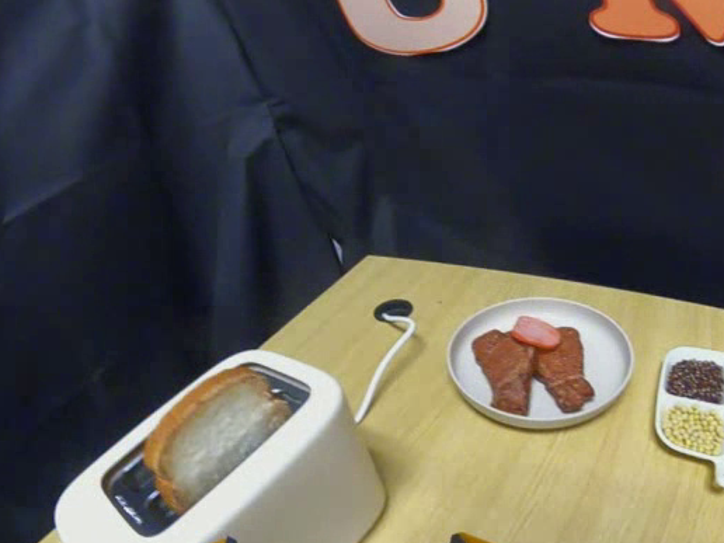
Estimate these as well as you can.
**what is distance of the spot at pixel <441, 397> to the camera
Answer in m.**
Around 0.47 m.

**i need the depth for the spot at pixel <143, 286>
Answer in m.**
Around 0.89 m.

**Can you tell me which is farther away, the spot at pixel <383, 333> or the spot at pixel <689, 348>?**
The spot at pixel <383, 333>.

